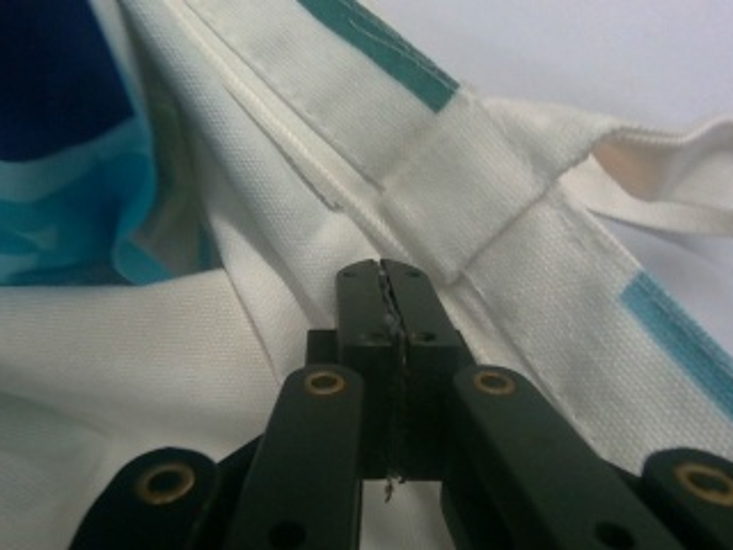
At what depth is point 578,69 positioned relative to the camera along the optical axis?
220 mm

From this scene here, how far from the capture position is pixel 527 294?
0.399 ft

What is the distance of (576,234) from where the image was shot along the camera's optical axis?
117mm

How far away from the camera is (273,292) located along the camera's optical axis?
127 mm

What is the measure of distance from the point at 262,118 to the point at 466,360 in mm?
92

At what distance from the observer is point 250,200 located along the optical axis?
126 mm

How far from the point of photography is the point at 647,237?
0.583 ft

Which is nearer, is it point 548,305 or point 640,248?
point 548,305

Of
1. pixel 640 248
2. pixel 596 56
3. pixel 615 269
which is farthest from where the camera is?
pixel 596 56

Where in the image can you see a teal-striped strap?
(493,173)

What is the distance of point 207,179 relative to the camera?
0.442ft

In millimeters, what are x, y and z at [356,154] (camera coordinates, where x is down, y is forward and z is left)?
(-36, 151, 3)

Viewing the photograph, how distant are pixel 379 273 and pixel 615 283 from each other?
2.01 inches

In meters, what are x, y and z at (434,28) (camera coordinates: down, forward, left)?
(-0.111, 0.225, -0.030)

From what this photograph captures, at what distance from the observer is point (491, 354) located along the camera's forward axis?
0.128 meters

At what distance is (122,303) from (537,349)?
9.8 centimetres

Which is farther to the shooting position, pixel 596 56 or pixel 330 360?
pixel 596 56
